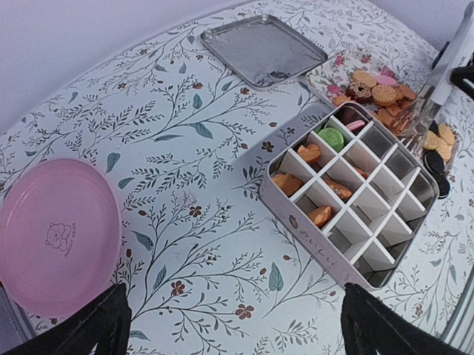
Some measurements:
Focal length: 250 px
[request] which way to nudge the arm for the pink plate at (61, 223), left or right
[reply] That's left.
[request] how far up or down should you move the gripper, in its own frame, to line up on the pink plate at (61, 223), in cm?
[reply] The gripper's vertical error to the pink plate at (61, 223), expressed in its own frame, is 8.2 cm down.
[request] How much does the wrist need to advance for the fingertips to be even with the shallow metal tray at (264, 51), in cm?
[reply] 41.5 cm from the fingertips.
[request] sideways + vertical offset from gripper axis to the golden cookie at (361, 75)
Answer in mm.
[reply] To line the gripper up with the golden cookie at (361, 75) in its own frame, it should move 230 mm right and 78 mm up.
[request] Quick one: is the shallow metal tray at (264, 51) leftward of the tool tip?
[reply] no
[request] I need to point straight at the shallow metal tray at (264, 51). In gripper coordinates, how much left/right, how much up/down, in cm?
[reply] It's 5.1 cm right and 10.8 cm up in the gripper's frame.
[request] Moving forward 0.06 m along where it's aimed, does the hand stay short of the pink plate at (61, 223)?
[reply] yes
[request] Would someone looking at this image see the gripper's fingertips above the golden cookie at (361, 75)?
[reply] No.
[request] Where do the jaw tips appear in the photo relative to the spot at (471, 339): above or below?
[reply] The jaw tips appear above the spot at (471, 339) in the photo.
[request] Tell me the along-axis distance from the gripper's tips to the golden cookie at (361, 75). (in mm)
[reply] Approximately 377 mm.
